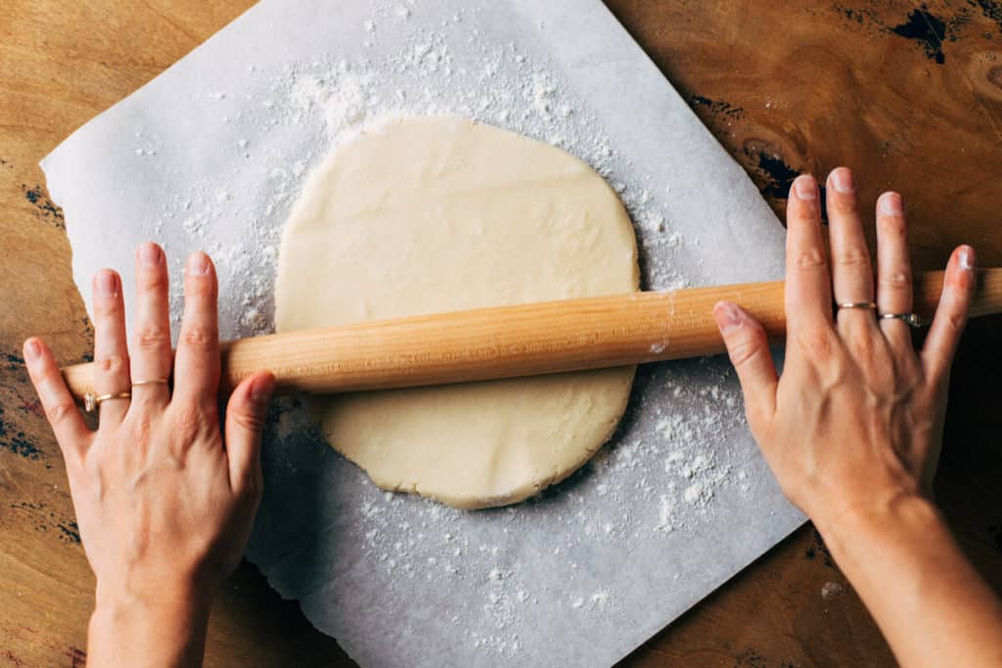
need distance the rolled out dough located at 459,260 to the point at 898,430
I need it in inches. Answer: Straight line: 8.9 in.
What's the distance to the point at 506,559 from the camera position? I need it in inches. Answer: Estimated at 20.5 in.
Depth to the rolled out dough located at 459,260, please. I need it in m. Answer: Maybe 0.515 m.
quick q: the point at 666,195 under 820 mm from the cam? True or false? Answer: true
